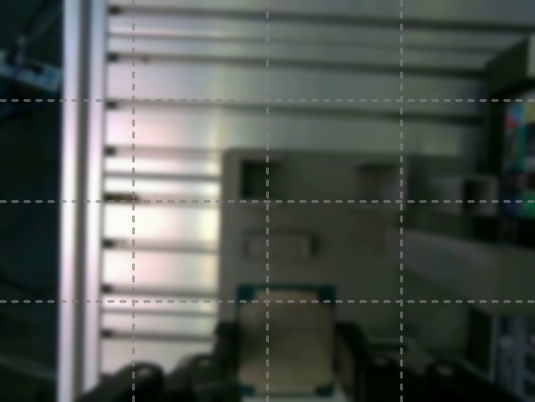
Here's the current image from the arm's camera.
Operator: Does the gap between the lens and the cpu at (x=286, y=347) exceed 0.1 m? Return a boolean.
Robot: True
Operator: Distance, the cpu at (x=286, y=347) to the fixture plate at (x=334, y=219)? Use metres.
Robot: ~0.156 m
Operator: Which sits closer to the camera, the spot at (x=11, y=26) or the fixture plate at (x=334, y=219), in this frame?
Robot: The fixture plate at (x=334, y=219)
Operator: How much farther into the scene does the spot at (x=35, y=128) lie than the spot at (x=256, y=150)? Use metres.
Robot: ~0.816 m
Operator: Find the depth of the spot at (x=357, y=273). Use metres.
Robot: ~0.285 m
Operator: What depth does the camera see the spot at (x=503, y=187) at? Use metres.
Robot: ~0.270 m
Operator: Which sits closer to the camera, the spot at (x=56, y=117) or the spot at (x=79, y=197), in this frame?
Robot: The spot at (x=79, y=197)
